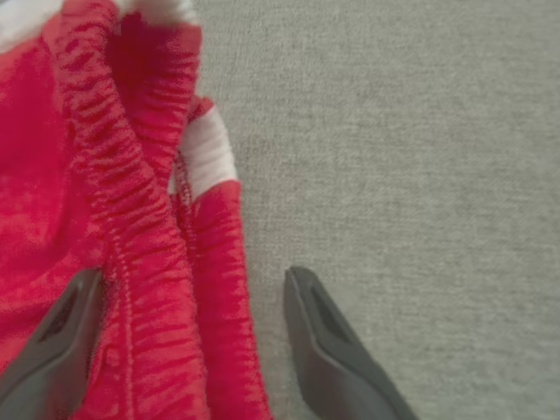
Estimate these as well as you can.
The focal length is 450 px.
How much farther off is the spot at pixel (273, 20) than the bunched elastic waistband located at (142, 257)? Reply in plain English. 91 millimeters behind.
How much farther off is the spot at pixel (343, 108) than the spot at pixel (5, 109)? Reply in plain English. 48 millimeters behind.
How much farther off is the spot at pixel (449, 131) than the spot at pixel (284, 274)? Reply in plain English. 33 millimeters behind.
How much farther off is the spot at pixel (295, 145) than the spot at pixel (366, 388)? Reply in plain English. 63 millimeters behind.
